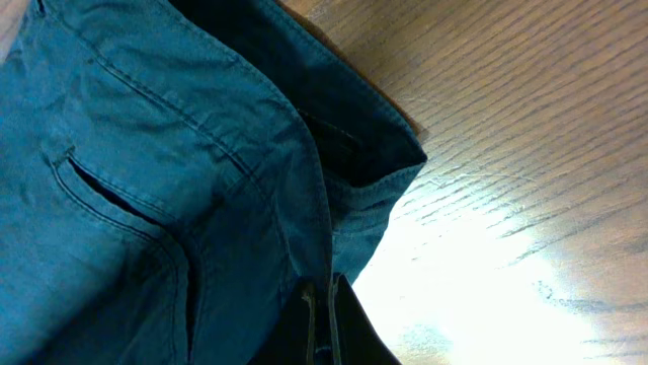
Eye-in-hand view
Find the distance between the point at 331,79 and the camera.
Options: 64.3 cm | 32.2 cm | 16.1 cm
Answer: 16.1 cm
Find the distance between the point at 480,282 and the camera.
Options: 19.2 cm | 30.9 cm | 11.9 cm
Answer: 19.2 cm
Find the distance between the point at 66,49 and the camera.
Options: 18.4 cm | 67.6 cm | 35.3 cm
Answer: 18.4 cm
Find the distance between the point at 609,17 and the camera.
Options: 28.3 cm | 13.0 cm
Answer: 13.0 cm
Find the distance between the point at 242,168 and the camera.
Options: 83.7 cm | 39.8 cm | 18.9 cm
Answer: 18.9 cm
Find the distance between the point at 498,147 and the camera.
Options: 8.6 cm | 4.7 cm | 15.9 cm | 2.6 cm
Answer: 15.9 cm
